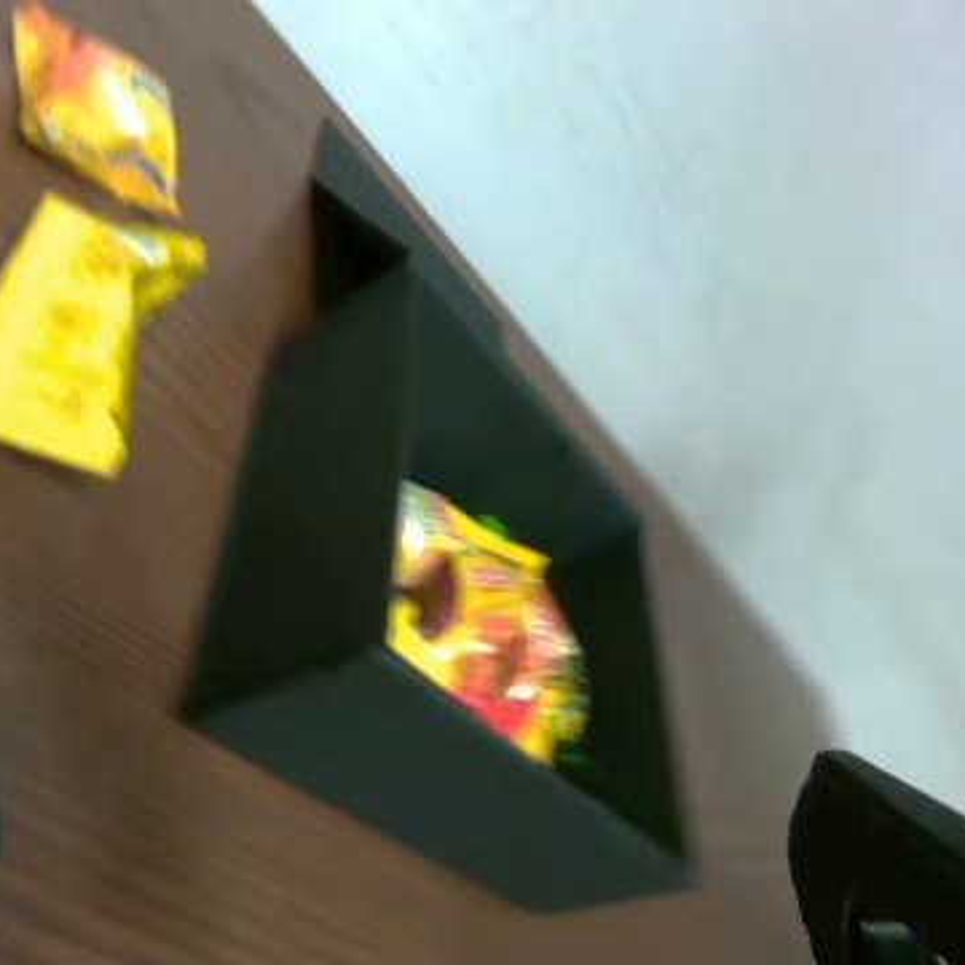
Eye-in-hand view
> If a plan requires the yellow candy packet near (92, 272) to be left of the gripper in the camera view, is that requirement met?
yes
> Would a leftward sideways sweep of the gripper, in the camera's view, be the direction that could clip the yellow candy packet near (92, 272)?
yes
